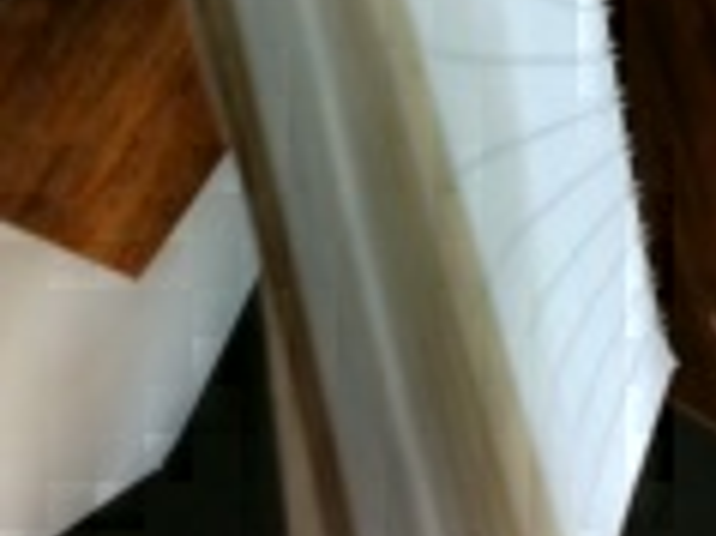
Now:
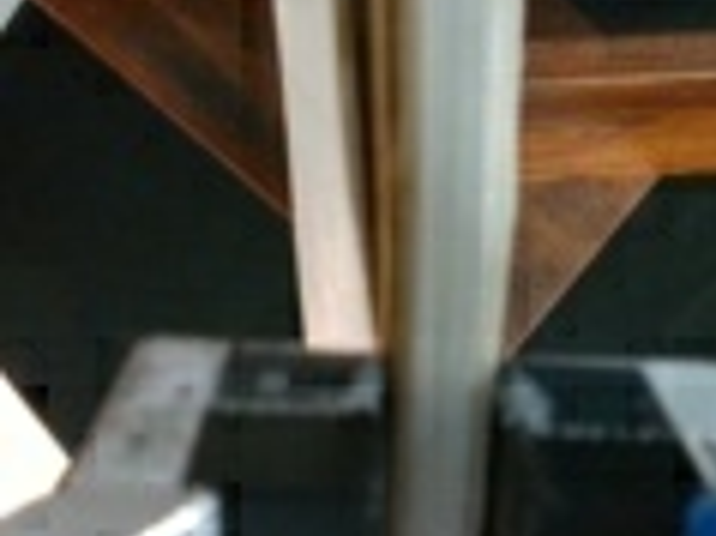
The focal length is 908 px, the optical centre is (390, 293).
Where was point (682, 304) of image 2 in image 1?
out of view
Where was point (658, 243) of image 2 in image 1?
out of view
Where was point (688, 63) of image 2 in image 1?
out of view
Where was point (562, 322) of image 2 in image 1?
out of view
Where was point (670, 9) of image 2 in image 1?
out of view
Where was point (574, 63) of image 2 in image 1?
out of view
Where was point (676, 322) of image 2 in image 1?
out of view
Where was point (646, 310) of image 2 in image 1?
out of view
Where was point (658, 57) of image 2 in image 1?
out of view
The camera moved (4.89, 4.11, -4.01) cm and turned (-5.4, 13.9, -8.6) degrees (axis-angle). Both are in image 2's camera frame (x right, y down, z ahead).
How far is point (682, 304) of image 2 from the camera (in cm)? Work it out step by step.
Same point in image 1: out of view, so can't triangulate
Depth by eye ≈ 60.8 cm
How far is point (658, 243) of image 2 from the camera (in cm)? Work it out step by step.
Same point in image 1: out of view, so can't triangulate
Depth by eye ≈ 59.8 cm
